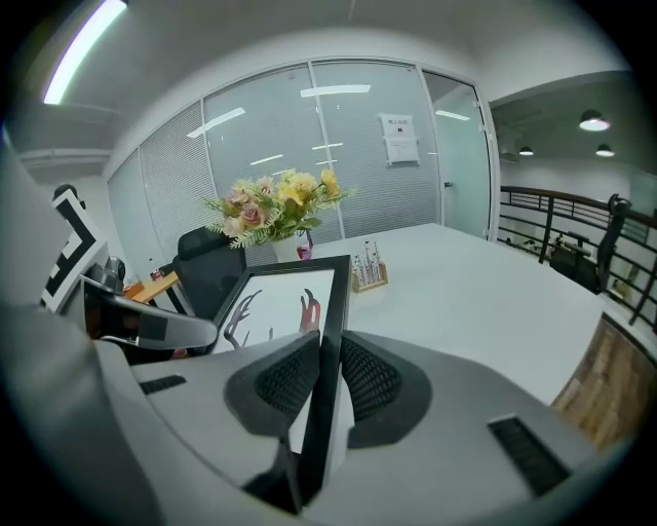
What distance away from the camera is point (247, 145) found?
42.75 inches

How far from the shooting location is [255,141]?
1.081 m

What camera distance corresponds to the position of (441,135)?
1.236 meters

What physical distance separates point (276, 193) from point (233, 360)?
10.60 inches

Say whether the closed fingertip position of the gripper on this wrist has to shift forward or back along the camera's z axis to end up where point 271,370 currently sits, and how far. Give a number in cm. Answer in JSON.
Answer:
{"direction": "back", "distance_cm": 4.7}

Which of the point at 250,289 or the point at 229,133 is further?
the point at 229,133

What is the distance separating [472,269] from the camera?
385 millimetres

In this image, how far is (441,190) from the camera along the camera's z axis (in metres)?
1.330

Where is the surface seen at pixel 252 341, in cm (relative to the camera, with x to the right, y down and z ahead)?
(-7.6, 7.9, 12.7)

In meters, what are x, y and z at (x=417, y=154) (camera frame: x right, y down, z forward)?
(0.813, -0.991, 1.205)

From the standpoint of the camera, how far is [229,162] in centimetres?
112.1

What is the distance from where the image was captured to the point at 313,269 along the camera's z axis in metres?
0.158

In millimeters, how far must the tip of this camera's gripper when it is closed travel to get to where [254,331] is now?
76

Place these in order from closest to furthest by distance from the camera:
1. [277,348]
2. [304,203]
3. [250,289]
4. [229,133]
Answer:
[277,348] → [250,289] → [304,203] → [229,133]

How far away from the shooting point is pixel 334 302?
5.17 inches

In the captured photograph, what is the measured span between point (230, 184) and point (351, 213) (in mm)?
1161

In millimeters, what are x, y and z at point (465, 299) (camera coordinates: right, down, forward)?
(316, 98, 293)

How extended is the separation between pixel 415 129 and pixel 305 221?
1635 mm

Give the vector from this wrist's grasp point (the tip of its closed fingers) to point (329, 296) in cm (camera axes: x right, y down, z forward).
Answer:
(0.4, -1.9, 3.0)

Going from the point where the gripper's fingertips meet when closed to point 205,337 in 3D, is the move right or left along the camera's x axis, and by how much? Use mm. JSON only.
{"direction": "left", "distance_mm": 108}

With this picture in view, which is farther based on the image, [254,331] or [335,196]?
[335,196]

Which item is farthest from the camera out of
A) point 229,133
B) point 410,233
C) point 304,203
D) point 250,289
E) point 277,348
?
point 229,133

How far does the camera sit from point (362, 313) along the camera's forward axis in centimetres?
34.5

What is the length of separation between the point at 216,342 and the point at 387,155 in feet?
5.278

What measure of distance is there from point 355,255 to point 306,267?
0.911 feet

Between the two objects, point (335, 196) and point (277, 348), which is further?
point (335, 196)

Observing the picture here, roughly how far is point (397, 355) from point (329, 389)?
6.1 centimetres
